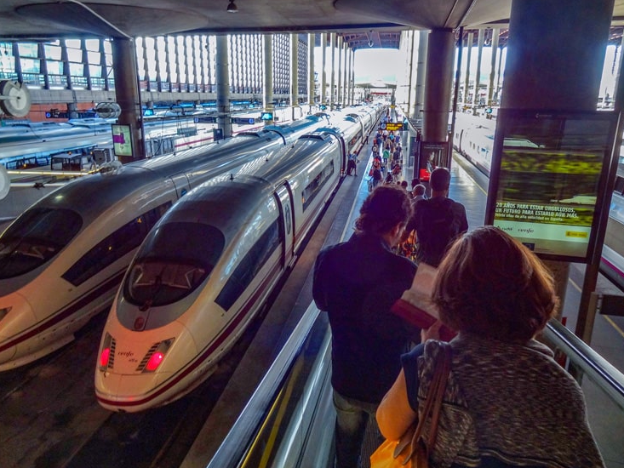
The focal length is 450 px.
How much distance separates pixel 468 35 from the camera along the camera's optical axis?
58.3 meters

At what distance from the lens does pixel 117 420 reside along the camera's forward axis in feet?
18.6

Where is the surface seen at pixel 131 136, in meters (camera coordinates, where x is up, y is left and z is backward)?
(3.76, 6.95, -17.49)

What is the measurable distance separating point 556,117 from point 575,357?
2146mm

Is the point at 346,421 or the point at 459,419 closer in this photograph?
the point at 459,419

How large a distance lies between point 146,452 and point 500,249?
5.20 m

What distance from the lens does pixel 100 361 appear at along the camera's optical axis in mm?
5287

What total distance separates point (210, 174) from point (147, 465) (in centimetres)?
722

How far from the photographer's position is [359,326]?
7.78ft

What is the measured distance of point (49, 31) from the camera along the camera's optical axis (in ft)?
67.0

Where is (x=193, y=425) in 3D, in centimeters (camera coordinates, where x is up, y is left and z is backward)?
(-240, 148, -567)

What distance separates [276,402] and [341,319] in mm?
717

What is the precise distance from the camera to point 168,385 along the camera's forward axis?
203 inches

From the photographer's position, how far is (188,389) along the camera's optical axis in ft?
18.5

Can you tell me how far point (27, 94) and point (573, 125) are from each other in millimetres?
10639

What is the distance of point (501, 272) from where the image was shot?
4.48ft

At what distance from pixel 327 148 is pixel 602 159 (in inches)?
490

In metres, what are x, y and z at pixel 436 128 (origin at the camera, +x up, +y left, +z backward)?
(3.44, -4.04, -14.48)

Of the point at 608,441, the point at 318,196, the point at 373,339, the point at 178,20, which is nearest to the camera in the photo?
the point at 373,339

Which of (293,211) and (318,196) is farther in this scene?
(318,196)

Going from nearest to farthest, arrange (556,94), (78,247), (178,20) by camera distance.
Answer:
(556,94) < (78,247) < (178,20)

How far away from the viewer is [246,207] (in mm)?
7109

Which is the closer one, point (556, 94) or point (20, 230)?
point (556, 94)
